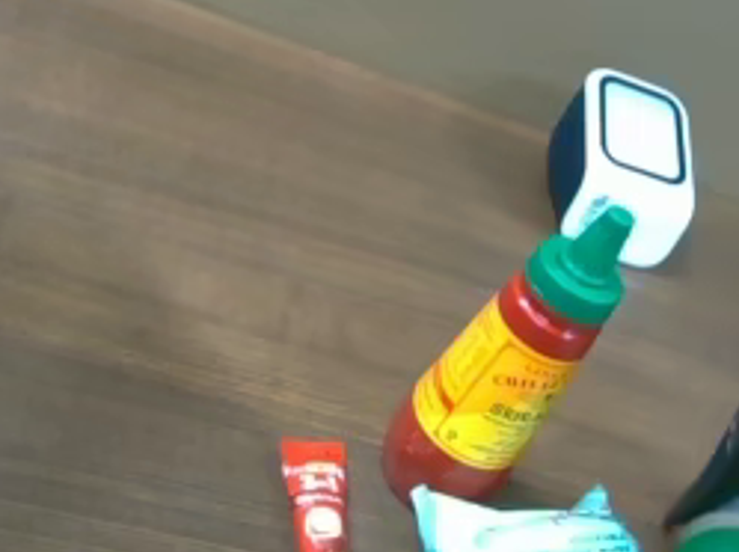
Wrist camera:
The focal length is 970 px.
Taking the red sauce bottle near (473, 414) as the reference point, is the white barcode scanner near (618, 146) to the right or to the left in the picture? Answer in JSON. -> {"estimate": "right"}
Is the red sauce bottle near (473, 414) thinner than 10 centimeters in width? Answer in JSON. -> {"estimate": true}
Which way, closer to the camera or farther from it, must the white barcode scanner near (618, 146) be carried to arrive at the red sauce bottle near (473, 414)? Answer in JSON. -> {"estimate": "closer"}
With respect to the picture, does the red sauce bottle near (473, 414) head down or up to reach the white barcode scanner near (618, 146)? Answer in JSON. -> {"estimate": "up"}
